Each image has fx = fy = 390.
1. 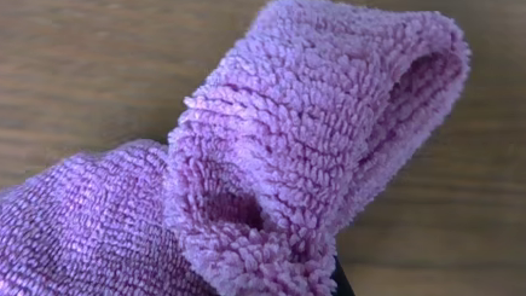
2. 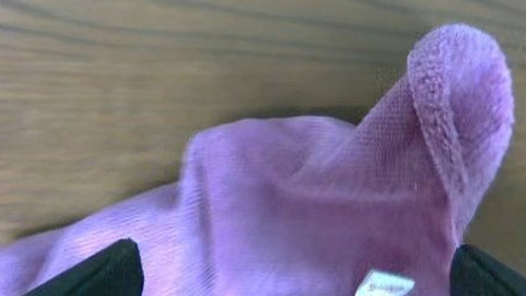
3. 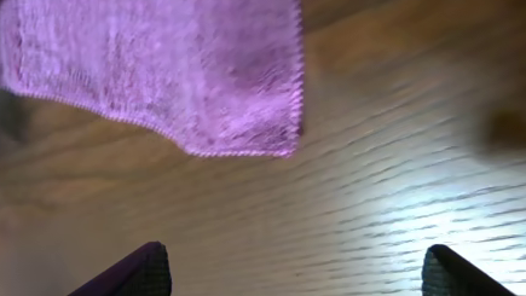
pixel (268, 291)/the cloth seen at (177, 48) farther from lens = pixel (268, 291)
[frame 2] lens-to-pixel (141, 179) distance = 230 mm
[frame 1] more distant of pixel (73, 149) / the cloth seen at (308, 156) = pixel (73, 149)
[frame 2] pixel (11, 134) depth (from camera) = 235 mm
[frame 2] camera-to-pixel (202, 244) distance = 187 mm
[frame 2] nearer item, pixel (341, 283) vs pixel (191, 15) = pixel (341, 283)
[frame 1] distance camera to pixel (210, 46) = 185 mm
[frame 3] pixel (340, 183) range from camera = 139 mm
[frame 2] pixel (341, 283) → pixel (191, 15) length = 196 mm
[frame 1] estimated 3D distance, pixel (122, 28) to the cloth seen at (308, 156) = 139 mm
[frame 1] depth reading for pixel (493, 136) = 182 mm
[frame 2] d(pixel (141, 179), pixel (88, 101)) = 59 mm
